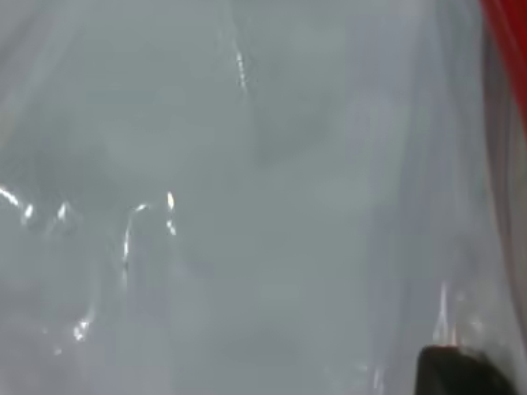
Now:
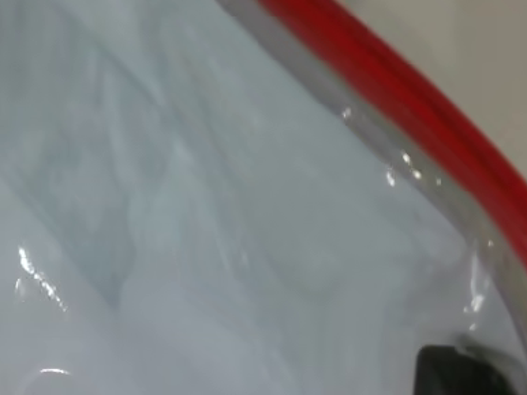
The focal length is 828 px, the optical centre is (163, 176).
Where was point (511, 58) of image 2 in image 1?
out of view
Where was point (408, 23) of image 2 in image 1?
out of view
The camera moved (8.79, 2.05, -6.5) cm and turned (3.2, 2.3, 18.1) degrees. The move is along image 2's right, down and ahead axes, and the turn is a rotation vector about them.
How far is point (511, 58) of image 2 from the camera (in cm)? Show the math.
Match in image 1: out of view, so can't triangulate
Estimated depth ≈ 20.4 cm
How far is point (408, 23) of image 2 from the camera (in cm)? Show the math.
Match in image 1: out of view, so can't triangulate
Estimated depth ≈ 21.8 cm
